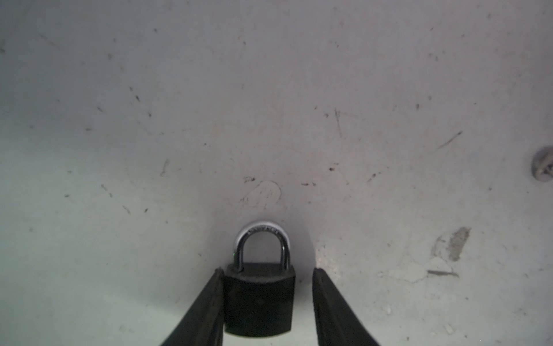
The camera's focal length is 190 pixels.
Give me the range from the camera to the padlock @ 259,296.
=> That's 8.5 centimetres.
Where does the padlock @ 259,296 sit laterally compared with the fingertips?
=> 0.5 centimetres left, more or less.
